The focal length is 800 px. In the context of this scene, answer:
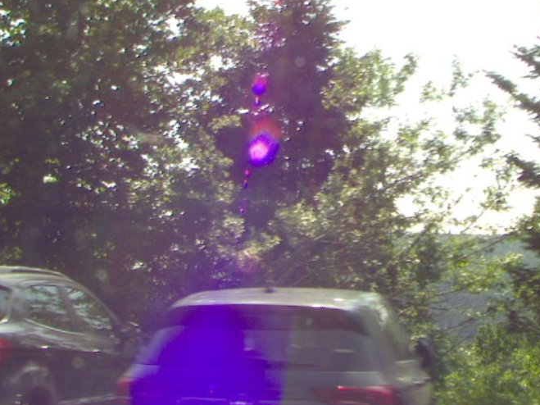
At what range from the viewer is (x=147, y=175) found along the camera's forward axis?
13289mm

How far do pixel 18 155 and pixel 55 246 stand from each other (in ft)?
5.11

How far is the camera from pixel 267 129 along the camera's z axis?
15470mm

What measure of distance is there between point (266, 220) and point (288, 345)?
1009cm

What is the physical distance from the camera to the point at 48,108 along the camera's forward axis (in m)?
11.3

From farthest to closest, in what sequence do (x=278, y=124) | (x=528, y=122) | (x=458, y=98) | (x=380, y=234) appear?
1. (x=278, y=124)
2. (x=528, y=122)
3. (x=380, y=234)
4. (x=458, y=98)

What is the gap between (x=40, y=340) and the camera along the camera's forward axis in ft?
18.9

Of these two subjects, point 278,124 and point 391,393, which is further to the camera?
point 278,124

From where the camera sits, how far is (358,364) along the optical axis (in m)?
3.96

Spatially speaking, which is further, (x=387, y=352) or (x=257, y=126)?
(x=257, y=126)

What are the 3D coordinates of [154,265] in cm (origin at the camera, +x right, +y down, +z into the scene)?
(-223, 117, 1536)

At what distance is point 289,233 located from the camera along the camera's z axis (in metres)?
11.8

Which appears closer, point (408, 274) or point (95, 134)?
point (95, 134)

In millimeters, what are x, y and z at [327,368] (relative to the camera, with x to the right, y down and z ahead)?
(279, 778, 3900)

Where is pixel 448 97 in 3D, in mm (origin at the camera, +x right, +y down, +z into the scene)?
(2532, -1406, 11761)

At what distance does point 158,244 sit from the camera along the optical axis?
49.0ft

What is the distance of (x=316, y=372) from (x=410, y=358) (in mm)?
1544

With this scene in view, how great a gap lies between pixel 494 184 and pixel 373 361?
10.1 metres

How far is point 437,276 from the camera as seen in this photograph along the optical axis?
1127 centimetres

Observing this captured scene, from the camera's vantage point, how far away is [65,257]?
39.5ft

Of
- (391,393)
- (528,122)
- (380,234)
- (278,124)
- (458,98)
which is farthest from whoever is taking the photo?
(278,124)

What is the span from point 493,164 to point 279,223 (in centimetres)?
323

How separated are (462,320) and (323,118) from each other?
16.6 ft
